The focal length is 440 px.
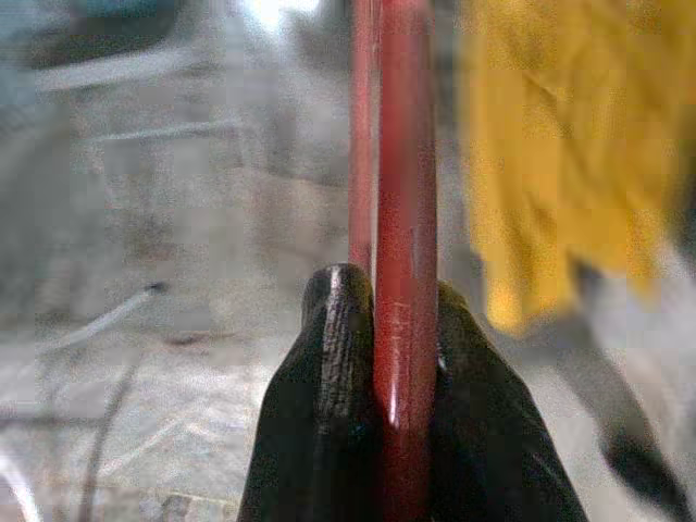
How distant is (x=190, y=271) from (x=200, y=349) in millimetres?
193

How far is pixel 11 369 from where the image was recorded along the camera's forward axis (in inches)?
37.35

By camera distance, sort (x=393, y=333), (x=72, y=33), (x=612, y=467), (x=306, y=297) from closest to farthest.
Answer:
(x=393, y=333), (x=306, y=297), (x=612, y=467), (x=72, y=33)

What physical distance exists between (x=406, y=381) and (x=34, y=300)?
122.2cm

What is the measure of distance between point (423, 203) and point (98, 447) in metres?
0.973

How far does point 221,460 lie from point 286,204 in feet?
1.808

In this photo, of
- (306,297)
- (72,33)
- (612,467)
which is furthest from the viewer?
(72,33)

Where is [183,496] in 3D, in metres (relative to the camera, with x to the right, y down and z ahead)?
(-0.290, 0.406, 0.759)

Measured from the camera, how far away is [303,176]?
1.066 m

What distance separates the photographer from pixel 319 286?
8.4 centimetres

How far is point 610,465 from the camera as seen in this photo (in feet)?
2.199

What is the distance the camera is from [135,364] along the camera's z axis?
901 millimetres

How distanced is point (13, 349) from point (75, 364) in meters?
0.177

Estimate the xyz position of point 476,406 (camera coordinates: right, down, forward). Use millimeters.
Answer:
(17, 20, 61)

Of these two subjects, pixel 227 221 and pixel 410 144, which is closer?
pixel 410 144

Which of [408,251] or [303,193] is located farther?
[303,193]

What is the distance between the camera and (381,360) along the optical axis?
6.3cm

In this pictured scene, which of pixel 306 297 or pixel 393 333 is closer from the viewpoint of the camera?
pixel 393 333

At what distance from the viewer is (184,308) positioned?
37.22 inches

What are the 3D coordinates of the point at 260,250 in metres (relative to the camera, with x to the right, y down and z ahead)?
(-0.202, -0.024, 0.981)

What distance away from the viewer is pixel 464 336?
71 mm

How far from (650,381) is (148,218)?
3.656ft

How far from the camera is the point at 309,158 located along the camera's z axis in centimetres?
109.7
